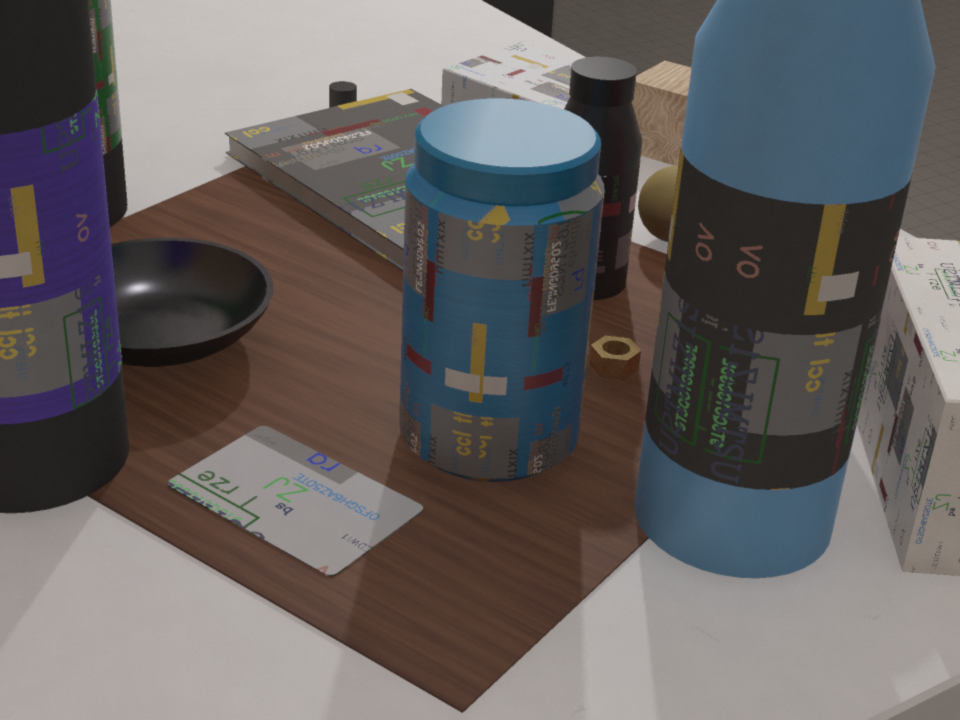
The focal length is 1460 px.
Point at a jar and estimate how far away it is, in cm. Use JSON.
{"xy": [498, 286], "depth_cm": 52.1}
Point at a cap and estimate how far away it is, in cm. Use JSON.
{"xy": [342, 93], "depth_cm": 88.3}
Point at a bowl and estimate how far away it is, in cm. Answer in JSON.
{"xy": [184, 298], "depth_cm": 67.6}
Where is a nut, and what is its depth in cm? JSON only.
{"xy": [615, 357], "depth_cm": 64.0}
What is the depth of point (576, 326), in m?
0.547
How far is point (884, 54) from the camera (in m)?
0.435
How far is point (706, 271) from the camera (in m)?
0.480
